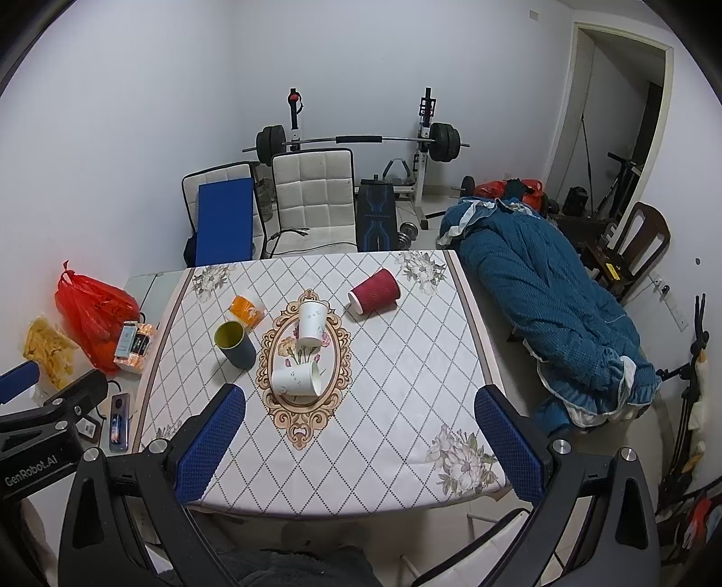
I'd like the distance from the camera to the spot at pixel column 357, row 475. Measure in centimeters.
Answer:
Maybe 45.6 cm.
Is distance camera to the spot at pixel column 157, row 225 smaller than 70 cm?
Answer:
no
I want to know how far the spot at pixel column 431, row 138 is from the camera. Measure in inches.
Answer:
Depth: 70.9 in.
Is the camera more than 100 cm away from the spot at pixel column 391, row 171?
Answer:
yes
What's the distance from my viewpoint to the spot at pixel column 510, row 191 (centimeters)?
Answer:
I'd estimate 205.0 cm.
